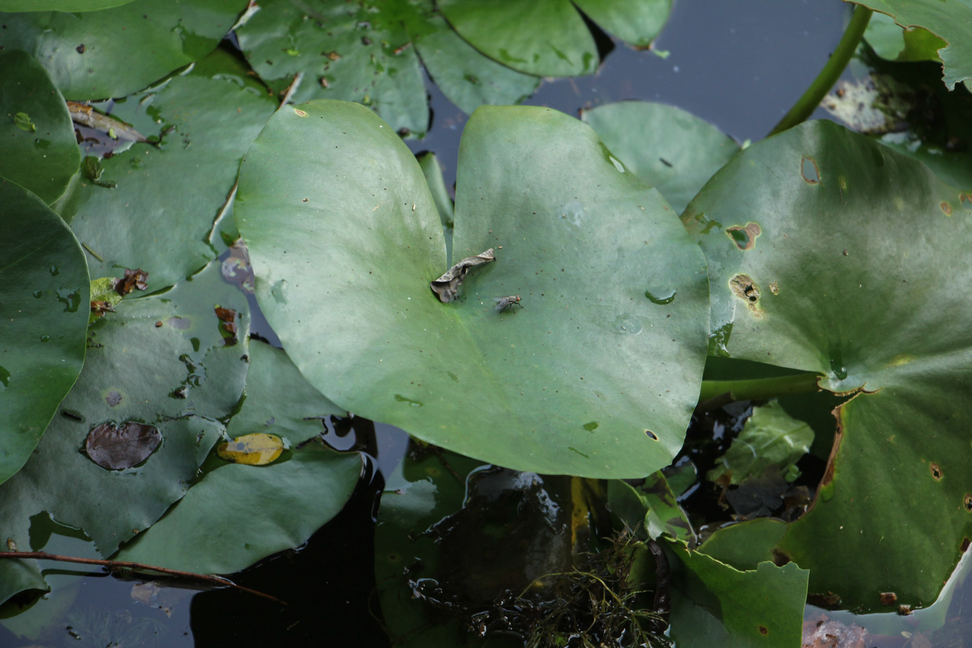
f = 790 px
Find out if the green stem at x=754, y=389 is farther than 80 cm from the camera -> No.
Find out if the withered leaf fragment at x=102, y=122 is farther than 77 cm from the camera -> No.
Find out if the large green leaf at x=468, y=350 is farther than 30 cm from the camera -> Yes.
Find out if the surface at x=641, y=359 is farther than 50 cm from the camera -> No.
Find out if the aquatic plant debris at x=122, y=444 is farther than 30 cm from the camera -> Yes.
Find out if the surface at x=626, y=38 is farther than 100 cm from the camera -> No.
